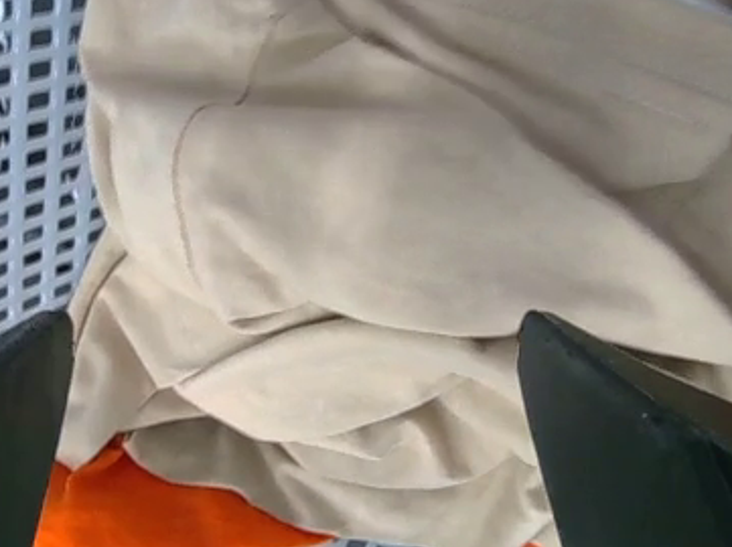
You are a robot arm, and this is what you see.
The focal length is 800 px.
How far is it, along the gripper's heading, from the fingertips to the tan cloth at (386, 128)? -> It's 5.6 cm.
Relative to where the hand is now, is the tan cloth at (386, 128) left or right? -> My answer: right.
